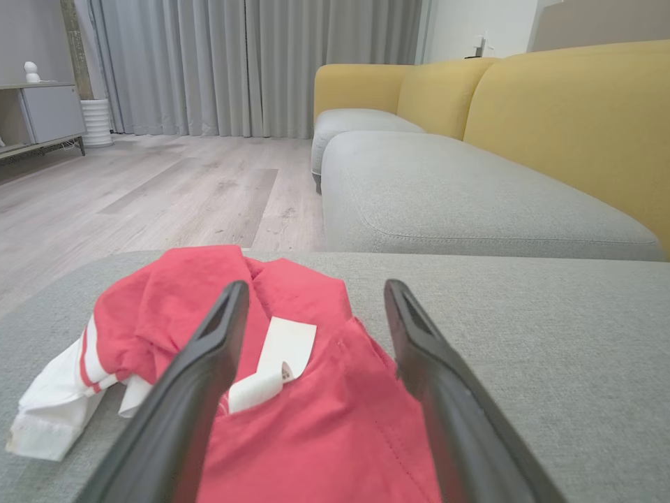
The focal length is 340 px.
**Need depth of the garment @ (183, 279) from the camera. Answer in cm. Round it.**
19 cm from the camera.

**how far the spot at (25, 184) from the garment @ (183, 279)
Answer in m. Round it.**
2.30 m or so.

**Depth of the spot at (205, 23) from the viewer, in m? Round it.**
It's 3.05 m away.

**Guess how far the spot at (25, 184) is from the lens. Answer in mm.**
Maybe 1769 mm.

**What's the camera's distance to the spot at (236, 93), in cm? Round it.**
About 331 cm from the camera.

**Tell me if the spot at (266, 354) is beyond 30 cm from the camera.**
No

